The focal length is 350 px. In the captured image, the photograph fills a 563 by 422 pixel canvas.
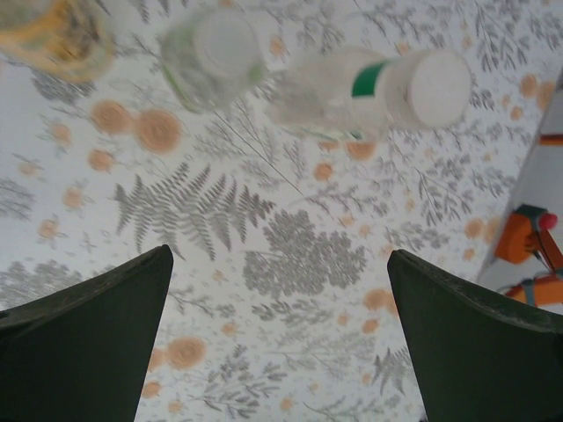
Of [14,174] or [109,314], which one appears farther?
[14,174]

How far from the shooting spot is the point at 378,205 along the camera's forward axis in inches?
16.44

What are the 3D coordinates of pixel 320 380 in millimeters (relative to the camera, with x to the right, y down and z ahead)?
(49, 224, 451)

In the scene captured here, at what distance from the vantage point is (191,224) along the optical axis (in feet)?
1.148

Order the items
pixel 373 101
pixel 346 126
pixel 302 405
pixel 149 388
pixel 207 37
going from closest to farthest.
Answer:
pixel 207 37
pixel 373 101
pixel 346 126
pixel 149 388
pixel 302 405

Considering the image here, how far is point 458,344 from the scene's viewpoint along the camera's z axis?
9.0cm

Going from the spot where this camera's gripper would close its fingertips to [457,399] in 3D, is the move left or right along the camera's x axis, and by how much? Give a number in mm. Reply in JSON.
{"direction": "right", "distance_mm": 48}

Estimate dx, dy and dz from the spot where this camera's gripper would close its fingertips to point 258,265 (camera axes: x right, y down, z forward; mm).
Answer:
(-26, 43, 235)

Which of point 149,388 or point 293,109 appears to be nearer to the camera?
point 293,109

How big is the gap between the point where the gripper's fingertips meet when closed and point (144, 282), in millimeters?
55

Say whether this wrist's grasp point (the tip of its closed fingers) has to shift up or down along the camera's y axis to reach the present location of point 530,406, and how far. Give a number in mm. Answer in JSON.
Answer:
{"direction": "down", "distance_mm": 19}

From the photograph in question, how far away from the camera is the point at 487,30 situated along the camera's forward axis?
41.3 centimetres

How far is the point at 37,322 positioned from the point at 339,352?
1.424 feet

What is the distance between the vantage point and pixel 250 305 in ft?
1.286

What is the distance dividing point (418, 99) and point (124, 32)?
0.257 metres

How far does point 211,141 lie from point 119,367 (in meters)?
0.263

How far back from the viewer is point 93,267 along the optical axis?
32.9 cm

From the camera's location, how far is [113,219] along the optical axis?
1.066ft

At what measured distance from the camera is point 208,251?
0.362 meters

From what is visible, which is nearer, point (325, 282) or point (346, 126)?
point (346, 126)

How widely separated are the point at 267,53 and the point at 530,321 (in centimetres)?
32.5

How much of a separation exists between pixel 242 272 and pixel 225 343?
0.087 metres

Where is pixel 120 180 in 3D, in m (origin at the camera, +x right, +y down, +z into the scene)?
(-0.151, -0.027, 0.319)

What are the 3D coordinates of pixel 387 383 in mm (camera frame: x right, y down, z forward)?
(149, 250, 492)

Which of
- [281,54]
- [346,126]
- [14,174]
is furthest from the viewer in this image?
[281,54]

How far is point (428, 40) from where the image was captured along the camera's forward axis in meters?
0.390

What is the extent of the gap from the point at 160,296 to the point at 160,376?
0.973 ft
